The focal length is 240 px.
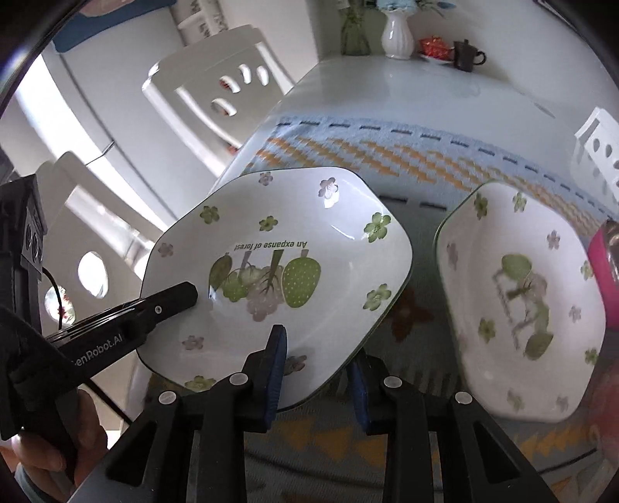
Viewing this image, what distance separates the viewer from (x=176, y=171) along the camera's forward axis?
0.748 meters

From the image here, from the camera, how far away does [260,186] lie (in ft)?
0.600

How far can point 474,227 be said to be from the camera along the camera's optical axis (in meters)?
0.153

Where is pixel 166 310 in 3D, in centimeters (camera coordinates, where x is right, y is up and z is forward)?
(-9.5, -2.4, 13.4)

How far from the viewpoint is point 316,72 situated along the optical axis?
39.6cm

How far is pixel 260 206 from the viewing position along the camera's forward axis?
18.1cm

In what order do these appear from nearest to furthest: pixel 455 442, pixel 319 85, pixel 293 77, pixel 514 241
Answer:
pixel 455 442 < pixel 514 241 < pixel 319 85 < pixel 293 77

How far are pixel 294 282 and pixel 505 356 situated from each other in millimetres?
165

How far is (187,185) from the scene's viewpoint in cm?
82.7

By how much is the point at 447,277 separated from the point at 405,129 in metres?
0.224

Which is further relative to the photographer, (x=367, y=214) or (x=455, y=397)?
(x=367, y=214)

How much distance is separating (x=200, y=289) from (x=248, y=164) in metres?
0.163

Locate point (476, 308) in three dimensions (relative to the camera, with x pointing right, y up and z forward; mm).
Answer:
(122, -25, 145)

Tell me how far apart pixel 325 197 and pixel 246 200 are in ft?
0.223

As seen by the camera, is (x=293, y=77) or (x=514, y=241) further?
(x=293, y=77)

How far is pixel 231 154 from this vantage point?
1.110 feet

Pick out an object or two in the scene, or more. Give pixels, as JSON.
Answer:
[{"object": "dark teapot", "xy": [466, 55]}, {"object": "white vase", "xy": [396, 35]}]

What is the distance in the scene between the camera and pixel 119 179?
1.741 feet
